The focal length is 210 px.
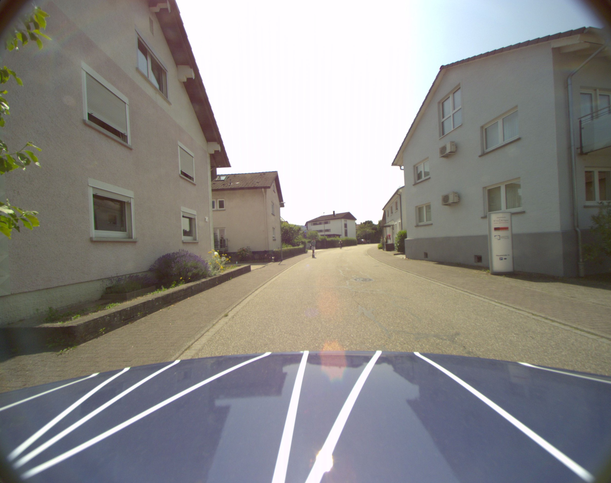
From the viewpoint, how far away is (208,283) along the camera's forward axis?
23.9 ft

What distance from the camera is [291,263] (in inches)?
644

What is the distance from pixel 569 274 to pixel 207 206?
1450 centimetres

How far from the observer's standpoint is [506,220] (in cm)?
782

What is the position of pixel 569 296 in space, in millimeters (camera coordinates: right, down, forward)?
(7054, 1399, 5762)

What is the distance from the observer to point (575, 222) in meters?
6.88

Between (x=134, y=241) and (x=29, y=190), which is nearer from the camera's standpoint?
(x=29, y=190)

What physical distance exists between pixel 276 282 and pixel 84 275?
18.8 feet

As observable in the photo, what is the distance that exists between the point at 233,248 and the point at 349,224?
6149 cm

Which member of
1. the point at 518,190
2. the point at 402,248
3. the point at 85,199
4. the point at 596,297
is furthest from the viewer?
the point at 402,248

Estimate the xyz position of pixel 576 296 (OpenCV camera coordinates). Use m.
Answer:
(7.12, 1.40, 5.67)

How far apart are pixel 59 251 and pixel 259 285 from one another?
5378 mm

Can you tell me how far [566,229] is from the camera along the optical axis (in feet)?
22.9

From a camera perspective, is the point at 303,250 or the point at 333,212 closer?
the point at 303,250

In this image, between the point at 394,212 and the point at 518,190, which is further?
the point at 394,212

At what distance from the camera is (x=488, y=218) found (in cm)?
945

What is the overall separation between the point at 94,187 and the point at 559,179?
526 inches

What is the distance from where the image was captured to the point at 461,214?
1073 cm

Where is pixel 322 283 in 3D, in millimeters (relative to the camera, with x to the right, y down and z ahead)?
(671, 1651, 8894)

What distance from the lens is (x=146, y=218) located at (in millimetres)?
6679

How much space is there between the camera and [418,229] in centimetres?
1414

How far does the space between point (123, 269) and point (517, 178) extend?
1347 cm

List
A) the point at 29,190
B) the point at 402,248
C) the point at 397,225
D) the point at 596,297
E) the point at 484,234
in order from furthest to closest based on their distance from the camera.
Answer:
1. the point at 397,225
2. the point at 402,248
3. the point at 484,234
4. the point at 596,297
5. the point at 29,190
